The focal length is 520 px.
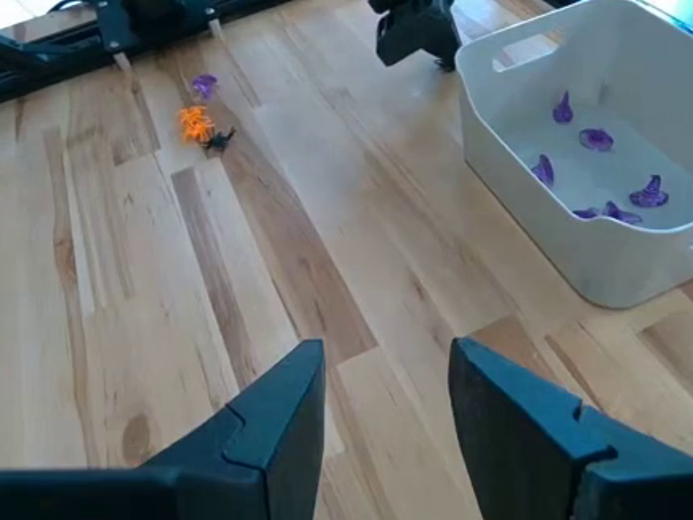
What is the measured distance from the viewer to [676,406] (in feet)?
0.895

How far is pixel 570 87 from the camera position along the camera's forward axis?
0.407m

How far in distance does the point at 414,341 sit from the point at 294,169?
18.5 cm

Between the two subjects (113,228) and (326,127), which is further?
(326,127)

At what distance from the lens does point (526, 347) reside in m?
0.305

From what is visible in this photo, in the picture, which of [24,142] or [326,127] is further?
[24,142]

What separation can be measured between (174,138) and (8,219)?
154 millimetres

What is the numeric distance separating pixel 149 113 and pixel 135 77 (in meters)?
0.072

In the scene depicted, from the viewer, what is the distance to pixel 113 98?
52.9 cm

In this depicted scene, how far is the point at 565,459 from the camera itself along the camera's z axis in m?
0.061

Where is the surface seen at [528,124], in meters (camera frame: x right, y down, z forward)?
(0.143, -0.106, 0.410)

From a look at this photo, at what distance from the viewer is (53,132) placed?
50.8 cm

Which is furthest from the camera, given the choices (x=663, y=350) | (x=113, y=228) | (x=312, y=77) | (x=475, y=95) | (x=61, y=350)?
(x=312, y=77)

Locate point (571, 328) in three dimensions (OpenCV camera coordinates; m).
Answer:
(0.134, 0.041, 0.309)

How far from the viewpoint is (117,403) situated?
0.318 meters

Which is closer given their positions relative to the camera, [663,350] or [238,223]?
[663,350]

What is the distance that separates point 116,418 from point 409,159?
0.912 feet

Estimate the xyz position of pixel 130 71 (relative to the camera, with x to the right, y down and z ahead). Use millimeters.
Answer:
(-230, -201, 556)

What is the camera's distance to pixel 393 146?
0.427 metres

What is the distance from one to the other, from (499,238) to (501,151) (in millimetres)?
59

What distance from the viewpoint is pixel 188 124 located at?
1.566ft

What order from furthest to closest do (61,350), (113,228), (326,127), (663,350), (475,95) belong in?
(326,127)
(113,228)
(475,95)
(61,350)
(663,350)
